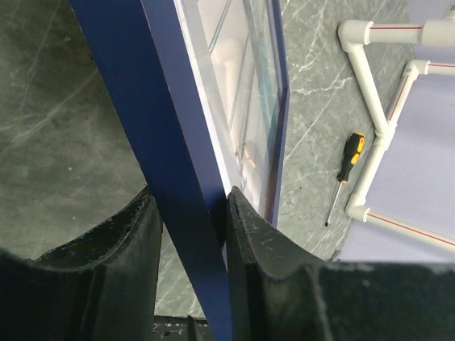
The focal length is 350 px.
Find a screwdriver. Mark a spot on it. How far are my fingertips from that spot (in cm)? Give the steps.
Where the fingertips would meet: at (196, 190), depth ~ 14.9 cm
Screwdriver: at (356, 141), depth ~ 66.8 cm
Ahead = object depth - fingertip depth = 66.8 - 14.9 = 51.9 cm
Right of the fingertips ~ 28.5 cm
Down from the fingertips ~ -3.3 cm
Distance = sqrt(ahead**2 + right**2 + down**2) = sqrt(51.9**2 + 28.5**2 + (-3.3)**2) = 59.3 cm
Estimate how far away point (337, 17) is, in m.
0.530
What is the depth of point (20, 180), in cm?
25.1
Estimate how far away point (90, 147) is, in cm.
28.5
